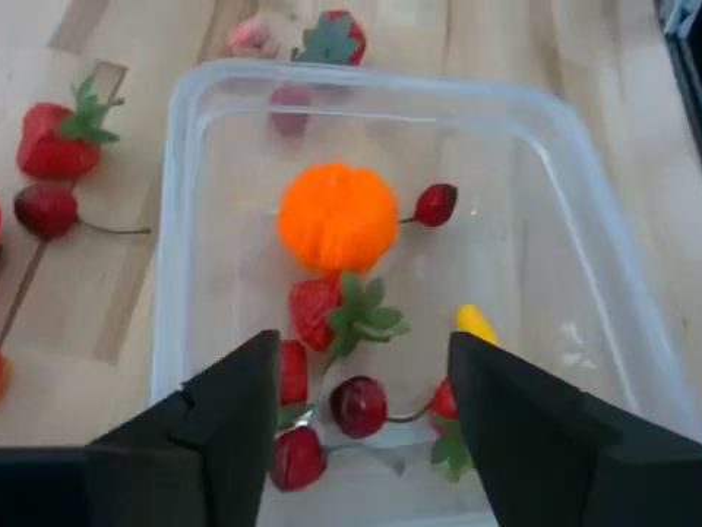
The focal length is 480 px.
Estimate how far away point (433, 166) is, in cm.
26.7
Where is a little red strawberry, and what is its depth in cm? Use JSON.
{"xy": [294, 368], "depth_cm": 17.2}
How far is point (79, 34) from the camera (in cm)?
25.6
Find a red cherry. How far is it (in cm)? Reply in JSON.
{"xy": [359, 400], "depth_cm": 18.2}
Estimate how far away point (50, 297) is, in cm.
19.4
